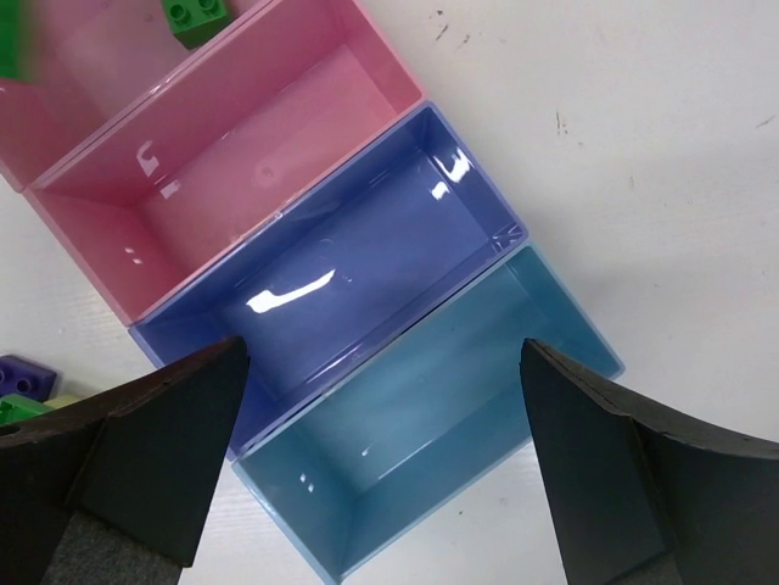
[request] Does the end effector have to travel left to line up with the green brick at [196, 21]? Return a boolean.
[reply] true
[request] Along the approach direction, how far is the green brick at [196, 21] past the fingertips? (in centimeters)
[reply] roughly 18.9 cm
